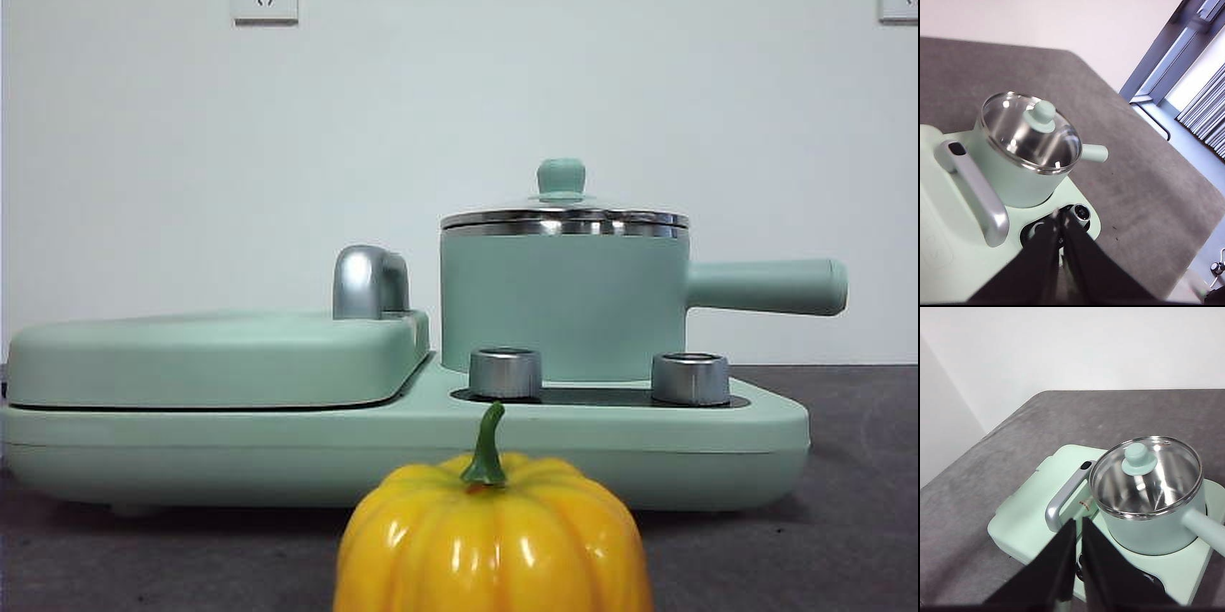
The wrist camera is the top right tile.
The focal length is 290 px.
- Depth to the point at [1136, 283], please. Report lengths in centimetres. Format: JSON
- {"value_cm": 7.4}
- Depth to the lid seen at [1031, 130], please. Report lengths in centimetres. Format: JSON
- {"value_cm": 38.9}
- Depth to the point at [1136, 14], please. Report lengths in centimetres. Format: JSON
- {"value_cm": 127.2}
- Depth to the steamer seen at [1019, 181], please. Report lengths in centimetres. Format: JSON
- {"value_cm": 37.3}
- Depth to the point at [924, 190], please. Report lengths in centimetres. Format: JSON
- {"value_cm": 32.5}
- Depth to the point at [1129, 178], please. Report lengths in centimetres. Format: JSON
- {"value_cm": 71.6}
